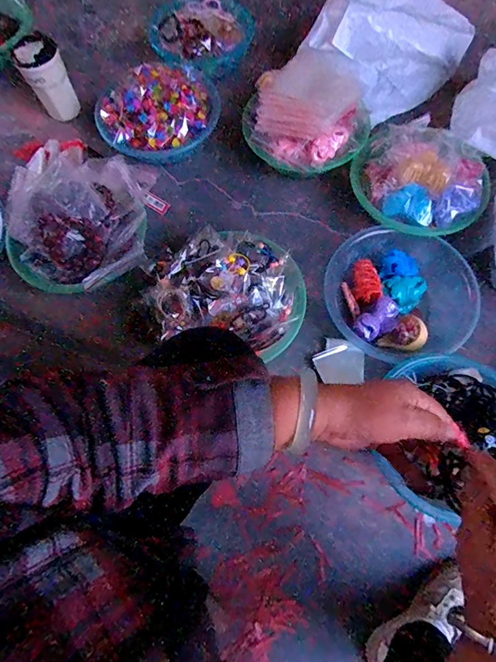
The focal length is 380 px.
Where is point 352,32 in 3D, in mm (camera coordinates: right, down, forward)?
(207, -591, 753)

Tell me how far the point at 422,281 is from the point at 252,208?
34.8 centimetres

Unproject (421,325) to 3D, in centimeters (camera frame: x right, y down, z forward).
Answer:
(28.1, -0.9, 61.4)

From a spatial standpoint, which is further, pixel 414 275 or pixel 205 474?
pixel 414 275

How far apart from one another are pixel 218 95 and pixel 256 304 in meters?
0.456

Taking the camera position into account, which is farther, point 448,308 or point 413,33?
point 413,33

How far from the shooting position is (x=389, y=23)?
77.3 cm

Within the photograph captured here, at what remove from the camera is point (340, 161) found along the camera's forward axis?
707 mm

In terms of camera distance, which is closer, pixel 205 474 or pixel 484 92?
pixel 205 474

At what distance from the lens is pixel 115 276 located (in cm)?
63.1

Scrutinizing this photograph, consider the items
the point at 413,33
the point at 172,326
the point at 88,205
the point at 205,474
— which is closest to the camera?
the point at 205,474

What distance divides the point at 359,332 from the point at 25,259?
597mm

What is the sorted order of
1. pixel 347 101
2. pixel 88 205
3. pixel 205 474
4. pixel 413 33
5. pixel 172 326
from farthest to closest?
pixel 413 33, pixel 347 101, pixel 88 205, pixel 172 326, pixel 205 474

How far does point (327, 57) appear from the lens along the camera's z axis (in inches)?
30.42

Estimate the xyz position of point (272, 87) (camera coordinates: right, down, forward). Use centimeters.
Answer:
(4.4, -43.8, 68.2)

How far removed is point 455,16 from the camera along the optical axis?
2.742 ft

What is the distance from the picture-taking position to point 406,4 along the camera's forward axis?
81.3 centimetres

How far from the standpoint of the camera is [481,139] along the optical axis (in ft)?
2.303

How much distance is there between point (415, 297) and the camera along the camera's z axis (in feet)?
2.159

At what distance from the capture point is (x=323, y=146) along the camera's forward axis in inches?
27.01

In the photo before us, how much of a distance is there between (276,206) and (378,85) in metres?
0.378

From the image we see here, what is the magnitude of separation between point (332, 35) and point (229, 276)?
576 millimetres

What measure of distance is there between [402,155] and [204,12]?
0.590m
